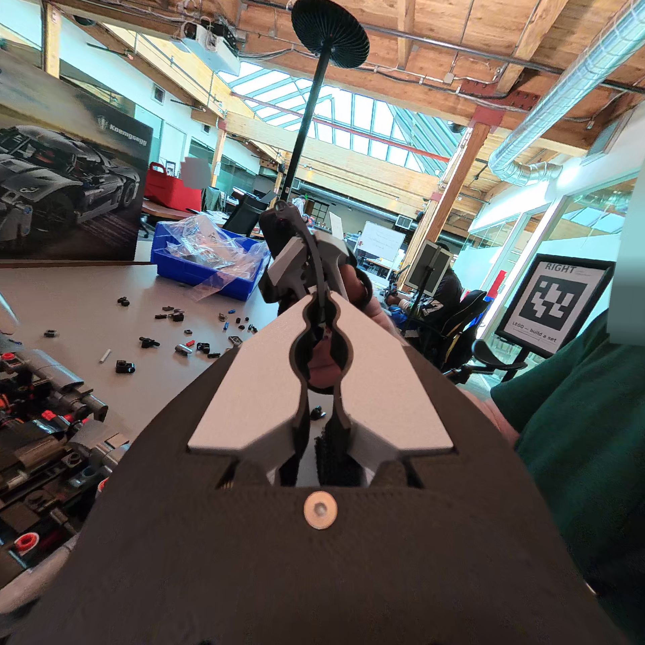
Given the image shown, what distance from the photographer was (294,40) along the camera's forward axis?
3.640 m

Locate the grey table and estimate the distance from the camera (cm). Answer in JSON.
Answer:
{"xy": [70, 300], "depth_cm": 36.1}

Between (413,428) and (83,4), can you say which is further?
(83,4)

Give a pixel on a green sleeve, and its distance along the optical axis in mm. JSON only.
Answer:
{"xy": [575, 436], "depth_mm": 262}

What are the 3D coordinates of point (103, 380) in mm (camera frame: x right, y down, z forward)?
(-207, 55, 256)

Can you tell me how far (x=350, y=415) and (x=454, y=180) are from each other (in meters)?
4.332

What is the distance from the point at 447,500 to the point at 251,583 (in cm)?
3.6

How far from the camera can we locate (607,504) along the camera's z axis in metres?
0.216

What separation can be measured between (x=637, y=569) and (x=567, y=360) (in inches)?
8.77

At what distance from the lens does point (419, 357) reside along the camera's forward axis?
90mm

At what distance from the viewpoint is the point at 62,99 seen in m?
0.383

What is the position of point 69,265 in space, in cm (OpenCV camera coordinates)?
(-42.7, -9.7, 45.7)

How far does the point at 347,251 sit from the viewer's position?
21.5cm

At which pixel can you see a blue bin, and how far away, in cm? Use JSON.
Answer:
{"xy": [206, 265], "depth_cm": 58.5}

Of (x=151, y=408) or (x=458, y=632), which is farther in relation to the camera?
(x=151, y=408)

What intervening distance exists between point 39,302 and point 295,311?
1.324 feet

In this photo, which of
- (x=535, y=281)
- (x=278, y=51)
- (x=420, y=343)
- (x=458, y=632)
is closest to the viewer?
(x=458, y=632)

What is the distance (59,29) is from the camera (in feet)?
14.876

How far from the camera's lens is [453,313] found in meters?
2.062

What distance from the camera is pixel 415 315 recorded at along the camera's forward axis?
2.032 meters
